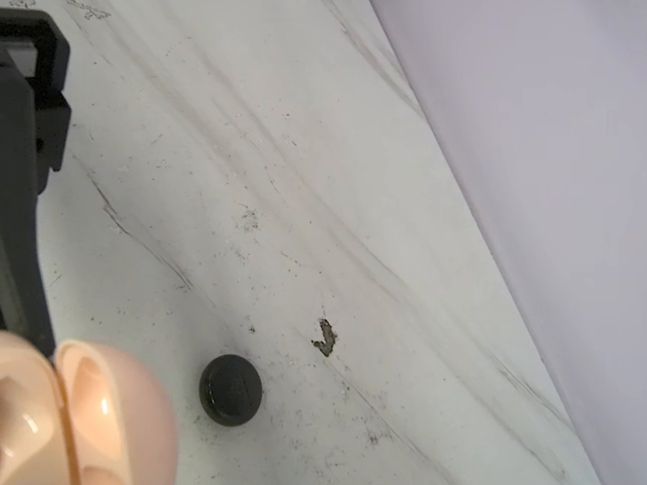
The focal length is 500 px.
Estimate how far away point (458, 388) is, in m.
0.494
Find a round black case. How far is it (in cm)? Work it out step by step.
Location: (231, 388)
Opposite edges: (200, 400), (260, 380)
Size in pixels = sqrt((260 - 200)^2 + (400 - 380)^2) = 63 px
Actual size ≈ 4.8 cm
Depth = focal length * actual size / size in pixels = 500 * 4.8 / 63 = 38.1 cm
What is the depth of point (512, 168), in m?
0.600
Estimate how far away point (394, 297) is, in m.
0.507
